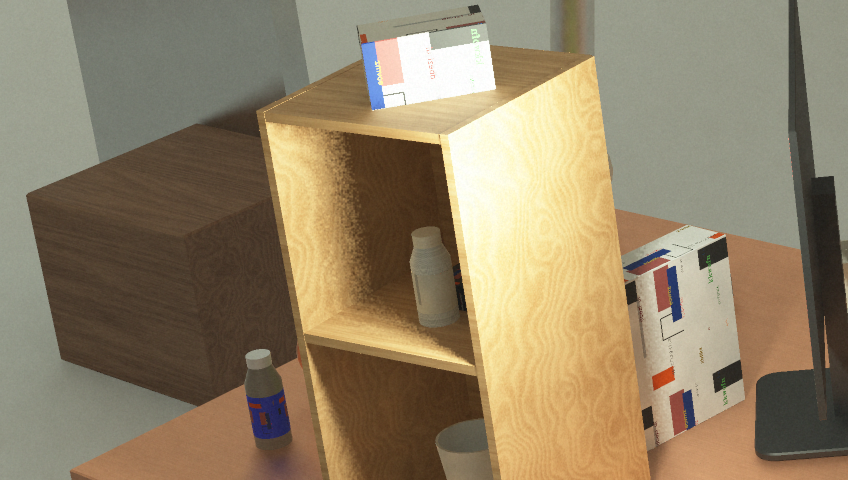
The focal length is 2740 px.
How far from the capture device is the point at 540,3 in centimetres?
724.2

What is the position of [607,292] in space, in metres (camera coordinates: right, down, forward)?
(0.194, 0.056, 2.897)

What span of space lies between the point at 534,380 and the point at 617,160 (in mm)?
3230

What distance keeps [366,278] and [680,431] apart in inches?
17.02

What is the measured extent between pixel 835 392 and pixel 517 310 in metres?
0.493

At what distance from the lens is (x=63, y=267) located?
528.3 cm

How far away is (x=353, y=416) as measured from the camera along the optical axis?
2.988m

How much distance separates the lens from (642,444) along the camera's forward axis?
298.2 centimetres

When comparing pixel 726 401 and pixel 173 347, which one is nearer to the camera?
pixel 726 401

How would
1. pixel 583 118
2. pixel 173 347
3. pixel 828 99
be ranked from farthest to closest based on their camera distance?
1. pixel 828 99
2. pixel 173 347
3. pixel 583 118

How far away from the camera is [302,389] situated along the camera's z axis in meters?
3.426

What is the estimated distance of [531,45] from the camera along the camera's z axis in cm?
690.5

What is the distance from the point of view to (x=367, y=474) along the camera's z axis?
3.018 meters

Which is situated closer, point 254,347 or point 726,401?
point 726,401

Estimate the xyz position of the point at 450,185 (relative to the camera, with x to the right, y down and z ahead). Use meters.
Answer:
(0.026, -0.053, 2.686)

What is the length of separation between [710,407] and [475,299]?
54.0 cm

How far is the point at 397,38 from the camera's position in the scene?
9.013 feet
